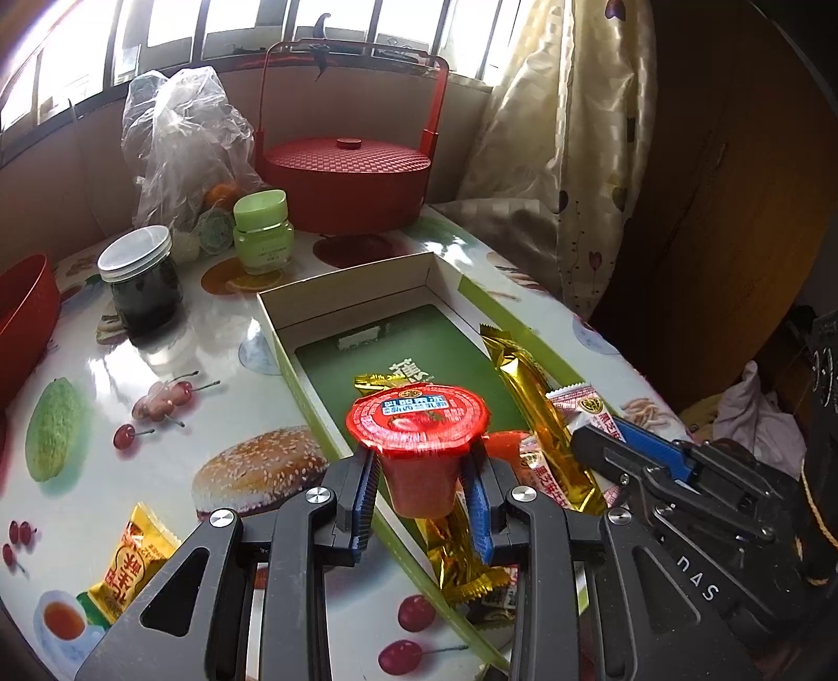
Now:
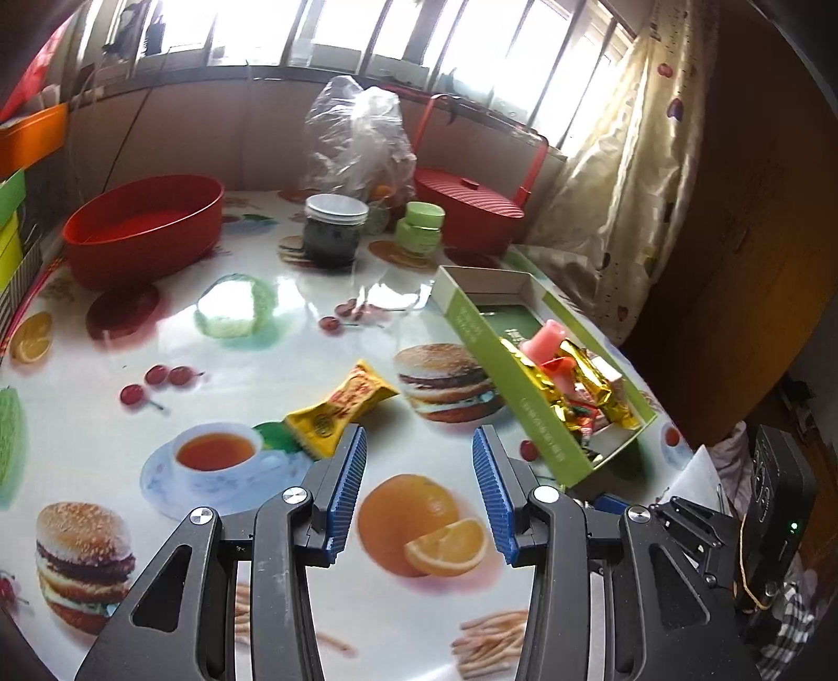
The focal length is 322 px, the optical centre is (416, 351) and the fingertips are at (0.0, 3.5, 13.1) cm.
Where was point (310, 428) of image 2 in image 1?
[107, 609]
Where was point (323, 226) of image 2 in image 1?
[120, 285]
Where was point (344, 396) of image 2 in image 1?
[116, 578]
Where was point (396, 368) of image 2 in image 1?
[194, 499]
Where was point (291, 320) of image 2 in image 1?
[92, 439]
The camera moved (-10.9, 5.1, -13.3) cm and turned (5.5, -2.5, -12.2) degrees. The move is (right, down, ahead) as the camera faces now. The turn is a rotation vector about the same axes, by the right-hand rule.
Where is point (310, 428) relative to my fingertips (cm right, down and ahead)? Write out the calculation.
Same point in image 1: (107, 609)
Lens distortion: too large to triangulate
Depth ≈ 18.6 cm
Right of the camera ≈ -6.5 cm
Down from the camera ≈ 4.7 cm
Offset = (right, down, depth) - fingertips = (-6.5, 4.7, 18.6) - (0.0, 3.5, 13.1) = (-6.5, 1.2, 5.5) cm
Between the fingers? no
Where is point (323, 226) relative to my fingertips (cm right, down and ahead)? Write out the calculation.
Same point in image 1: (120, 285)
Lens distortion: too large to triangulate
Depth ≈ 31.2 cm
Right of the camera ≈ -9.8 cm
Down from the camera ≈ -13.2 cm
Offset = (right, down, depth) - fingertips = (-9.8, -13.2, 31.2) - (0.0, 3.5, 13.1) = (-9.8, -16.7, 18.1) cm
Between the fingers? no
